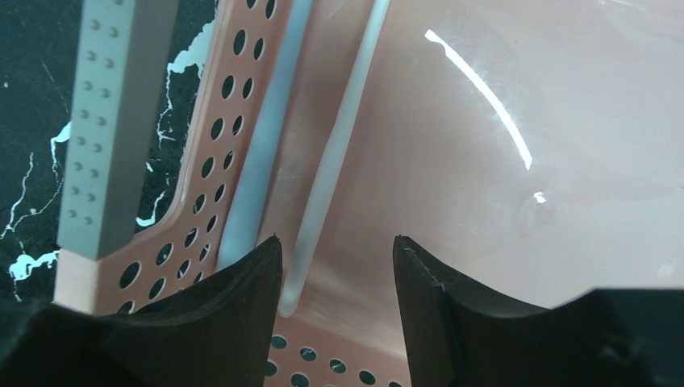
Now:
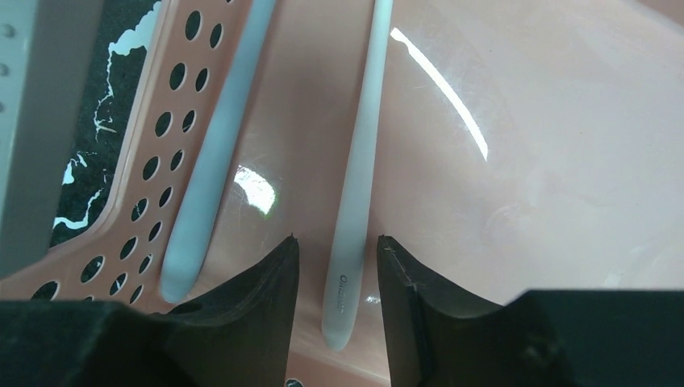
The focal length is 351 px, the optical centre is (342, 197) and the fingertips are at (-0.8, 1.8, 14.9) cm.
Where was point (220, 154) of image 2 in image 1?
[264, 154]
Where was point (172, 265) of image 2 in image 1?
[225, 254]
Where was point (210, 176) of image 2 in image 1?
[256, 174]
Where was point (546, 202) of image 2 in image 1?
[586, 189]
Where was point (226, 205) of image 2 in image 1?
[272, 200]
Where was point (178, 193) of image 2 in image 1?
[230, 189]
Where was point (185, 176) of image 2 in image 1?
[235, 174]
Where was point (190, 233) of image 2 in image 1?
[240, 226]
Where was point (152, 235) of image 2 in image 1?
[209, 227]
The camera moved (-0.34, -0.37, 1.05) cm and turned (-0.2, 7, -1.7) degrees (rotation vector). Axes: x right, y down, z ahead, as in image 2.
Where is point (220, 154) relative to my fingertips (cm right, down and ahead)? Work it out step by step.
Same point in image 1: (264, 154)
Lens distortion: small
With the camera's turn undone = (264, 154) rotated by (0.2, -7, 1.7) degrees = (219, 148)
Parallax in y = 148 - 154 = -6 px, too small to triangulate
Estimated depth ≈ 13.3 cm
Right of the camera = (x - centre x) · depth / focal length = (220 - 342) · 13.3 / 351 = -4.6 cm
Down from the camera = (y - centre y) · depth / focal length = (154 - 197) · 13.3 / 351 = -1.6 cm
From the fingertips = (right, down, depth) - fingertips = (-4.6, -1.6, 13.3) - (-0.8, 1.8, 14.9) = (-3.8, -3.4, -1.6) cm
Between the fingers? no
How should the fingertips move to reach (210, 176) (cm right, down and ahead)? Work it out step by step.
Same point in image 1: (256, 174)
Lens distortion: small
With the camera's turn undone = (256, 174) rotated by (0.2, -7, 1.7) degrees = (210, 169)
Parallax in y = 169 - 176 = -7 px, too small to triangulate
Estimated depth ≈ 13.5 cm
Right of the camera = (x - centre x) · depth / focal length = (210 - 342) · 13.5 / 351 = -5.1 cm
Down from the camera = (y - centre y) · depth / focal length = (176 - 197) · 13.5 / 351 = -0.8 cm
From the fingertips = (right, down, depth) - fingertips = (-5.1, -0.8, 13.5) - (-0.8, 1.8, 14.9) = (-4.3, -2.6, -1.4) cm
Between the fingers? no
